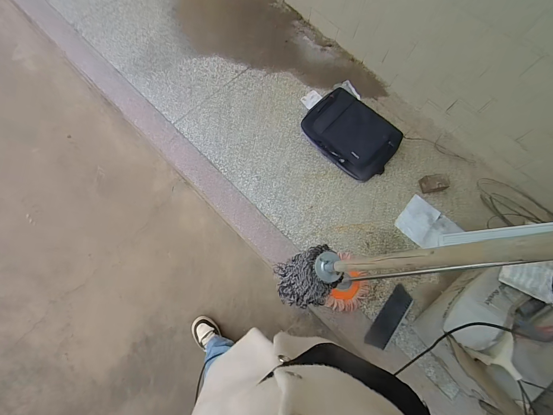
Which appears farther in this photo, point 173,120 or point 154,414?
point 173,120

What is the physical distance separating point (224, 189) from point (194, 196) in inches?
7.88

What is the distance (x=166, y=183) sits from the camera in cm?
134.9

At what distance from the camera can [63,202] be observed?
1.350 metres

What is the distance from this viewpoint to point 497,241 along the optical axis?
1.017 feet

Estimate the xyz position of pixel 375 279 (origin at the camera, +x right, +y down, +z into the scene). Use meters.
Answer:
(0.412, 0.297, 1.129)

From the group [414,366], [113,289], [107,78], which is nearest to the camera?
[414,366]

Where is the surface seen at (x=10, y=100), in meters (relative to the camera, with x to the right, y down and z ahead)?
(-1.377, -0.551, 1.406)

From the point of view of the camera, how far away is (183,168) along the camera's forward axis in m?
1.228

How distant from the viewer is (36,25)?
1.448 m

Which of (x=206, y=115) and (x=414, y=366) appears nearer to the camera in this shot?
(x=414, y=366)

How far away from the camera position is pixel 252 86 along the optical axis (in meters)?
1.375

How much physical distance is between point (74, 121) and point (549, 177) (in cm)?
217.7

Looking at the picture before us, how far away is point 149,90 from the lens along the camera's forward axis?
132.8 centimetres

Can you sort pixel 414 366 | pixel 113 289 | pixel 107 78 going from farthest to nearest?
pixel 107 78
pixel 113 289
pixel 414 366

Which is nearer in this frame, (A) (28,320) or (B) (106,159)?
(A) (28,320)

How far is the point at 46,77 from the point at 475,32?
1999mm

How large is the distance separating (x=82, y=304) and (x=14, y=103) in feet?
3.656

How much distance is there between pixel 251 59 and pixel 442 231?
131.5 cm

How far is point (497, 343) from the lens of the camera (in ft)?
2.745

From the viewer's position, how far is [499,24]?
0.975 metres

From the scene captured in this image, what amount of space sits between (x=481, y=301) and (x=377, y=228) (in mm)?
436

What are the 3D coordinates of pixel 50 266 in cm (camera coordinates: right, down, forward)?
(-106.3, 28.0, 127.9)
